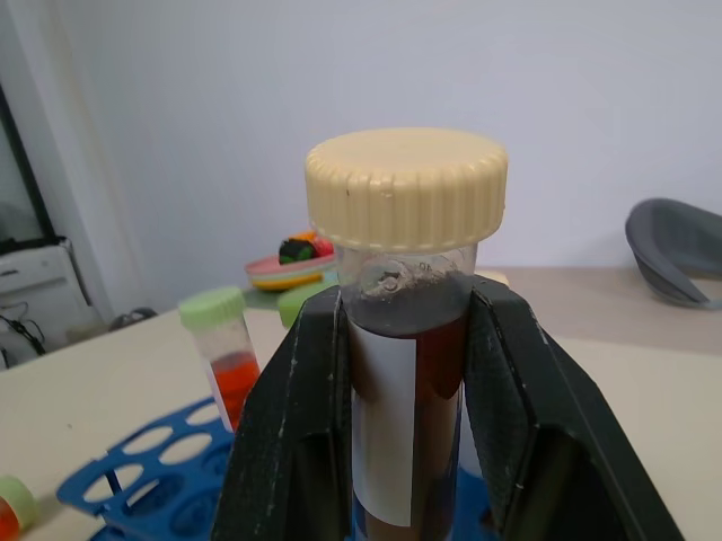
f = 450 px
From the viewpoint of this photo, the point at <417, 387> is 3.1 inches away.
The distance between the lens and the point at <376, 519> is 3.7 inches.
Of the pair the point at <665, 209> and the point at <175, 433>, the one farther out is the point at <665, 209>.
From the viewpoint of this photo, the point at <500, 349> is 2.7 inches away.
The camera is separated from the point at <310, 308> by 3.2 inches.
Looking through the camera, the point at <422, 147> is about 2.9 inches away.
